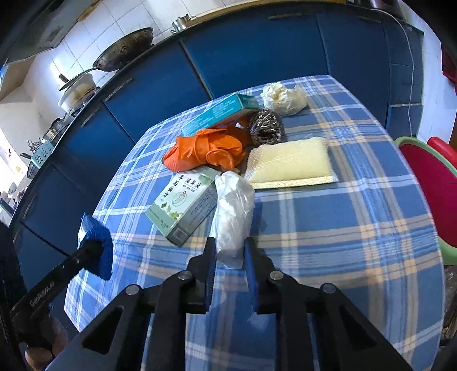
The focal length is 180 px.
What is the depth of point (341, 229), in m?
0.12
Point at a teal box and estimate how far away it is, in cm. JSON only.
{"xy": [235, 106], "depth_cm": 15.6}
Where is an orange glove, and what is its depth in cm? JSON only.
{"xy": [218, 147], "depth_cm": 16.8}
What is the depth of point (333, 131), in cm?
18.3
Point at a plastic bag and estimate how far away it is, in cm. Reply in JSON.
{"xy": [230, 227], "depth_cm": 12.1}
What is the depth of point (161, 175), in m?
0.27
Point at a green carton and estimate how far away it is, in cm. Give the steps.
Position in the image: (188, 199)
Opposite edges: (160, 231), (212, 169)
Apparent span = sqrt((212 - 160)**2 + (231 - 169)**2) = 81 px
Actual span ~ 8.3 cm
Distance = focal length * actual span / apparent span = 180 * 8.3 / 81 = 18.4 cm
